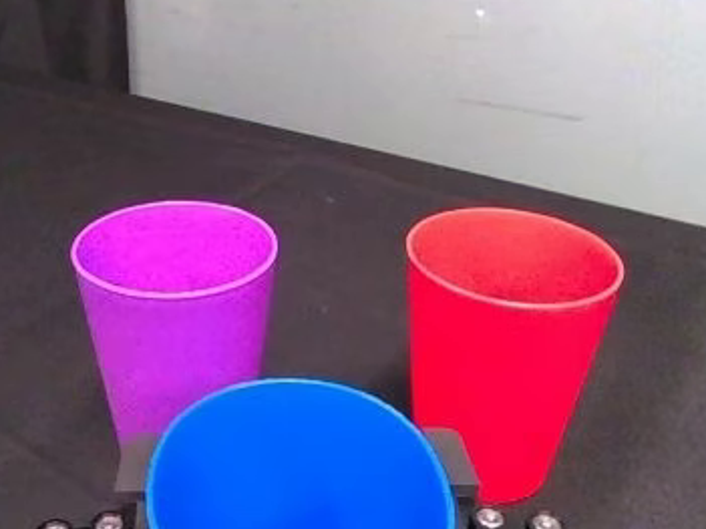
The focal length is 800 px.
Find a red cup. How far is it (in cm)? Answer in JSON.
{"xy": [503, 258], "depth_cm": 27.5}
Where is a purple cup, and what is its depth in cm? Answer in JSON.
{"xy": [173, 272], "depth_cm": 28.1}
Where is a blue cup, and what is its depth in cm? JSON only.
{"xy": [302, 507], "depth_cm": 18.4}
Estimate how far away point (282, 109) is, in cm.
93.6
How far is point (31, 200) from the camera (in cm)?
47.7
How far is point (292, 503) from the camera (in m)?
0.184
